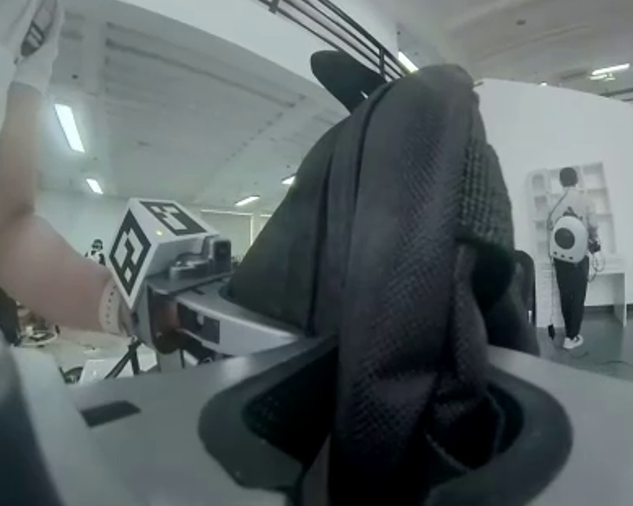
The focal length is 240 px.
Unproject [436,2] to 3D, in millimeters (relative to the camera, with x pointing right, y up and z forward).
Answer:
(2001, 4880, 2825)

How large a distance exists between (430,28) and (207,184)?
539.7 centimetres

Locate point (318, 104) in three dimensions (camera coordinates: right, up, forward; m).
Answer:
(-0.051, 1.423, 2.147)

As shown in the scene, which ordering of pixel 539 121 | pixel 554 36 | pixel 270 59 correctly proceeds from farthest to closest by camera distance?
pixel 554 36 > pixel 539 121 > pixel 270 59

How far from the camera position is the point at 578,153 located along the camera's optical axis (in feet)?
5.366

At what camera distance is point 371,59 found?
217.4 cm

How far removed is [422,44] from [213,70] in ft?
12.438

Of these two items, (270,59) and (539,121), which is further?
(539,121)

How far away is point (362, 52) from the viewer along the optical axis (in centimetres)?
205.2

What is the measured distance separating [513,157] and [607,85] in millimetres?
5774

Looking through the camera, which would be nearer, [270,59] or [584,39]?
[270,59]

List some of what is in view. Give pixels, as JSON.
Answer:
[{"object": "bag", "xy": [391, 213]}]

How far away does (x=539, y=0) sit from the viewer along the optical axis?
1.803 m

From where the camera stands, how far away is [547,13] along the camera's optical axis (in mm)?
1972

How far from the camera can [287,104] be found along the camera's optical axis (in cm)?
218.8

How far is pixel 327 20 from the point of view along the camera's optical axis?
179.6 centimetres

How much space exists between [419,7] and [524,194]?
393.2 cm

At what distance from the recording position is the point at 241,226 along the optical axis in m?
6.788
